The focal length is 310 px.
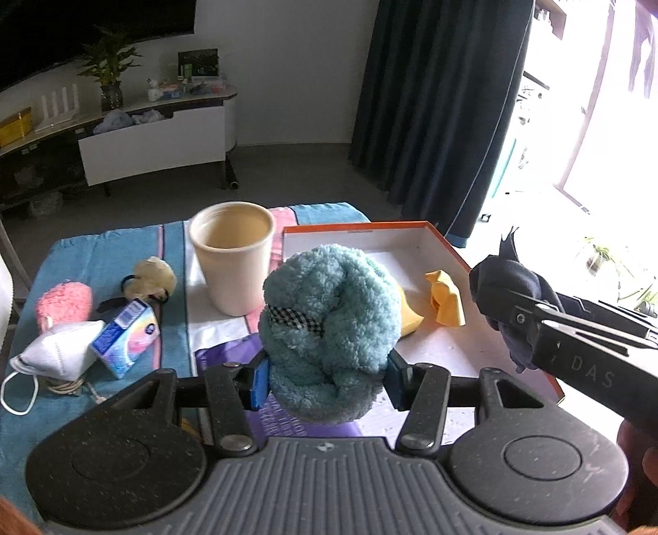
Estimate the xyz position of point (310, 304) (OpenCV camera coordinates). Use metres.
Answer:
(-0.007, 0.009, 0.126)

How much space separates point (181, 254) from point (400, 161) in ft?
3.427

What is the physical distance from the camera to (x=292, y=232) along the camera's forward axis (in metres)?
0.374

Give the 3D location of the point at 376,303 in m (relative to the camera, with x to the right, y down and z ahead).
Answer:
(0.019, 0.009, 0.122)

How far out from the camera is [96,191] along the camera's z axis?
1.143 metres

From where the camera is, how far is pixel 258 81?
1226 mm

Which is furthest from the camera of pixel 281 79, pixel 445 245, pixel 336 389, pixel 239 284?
pixel 281 79

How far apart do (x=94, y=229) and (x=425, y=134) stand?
4.538 ft

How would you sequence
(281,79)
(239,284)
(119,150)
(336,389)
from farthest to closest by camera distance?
(281,79) → (119,150) → (239,284) → (336,389)

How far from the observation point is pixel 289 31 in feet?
3.536

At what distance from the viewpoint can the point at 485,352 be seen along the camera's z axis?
0.322 meters

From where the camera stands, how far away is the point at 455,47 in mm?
742

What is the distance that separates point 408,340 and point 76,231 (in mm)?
1334

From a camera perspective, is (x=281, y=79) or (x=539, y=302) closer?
(x=539, y=302)

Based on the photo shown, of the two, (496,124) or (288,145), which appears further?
(288,145)

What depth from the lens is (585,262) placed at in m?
1.338

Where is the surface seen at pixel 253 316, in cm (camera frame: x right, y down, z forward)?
(-8.1, 3.7, 32.6)

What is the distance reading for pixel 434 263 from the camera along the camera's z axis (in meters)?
0.429

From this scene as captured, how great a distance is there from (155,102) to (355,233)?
1.051 meters

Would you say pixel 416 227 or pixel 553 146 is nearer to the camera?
pixel 416 227

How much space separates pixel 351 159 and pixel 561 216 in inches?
61.86

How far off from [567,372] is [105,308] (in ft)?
1.184

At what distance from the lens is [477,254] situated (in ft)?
3.872
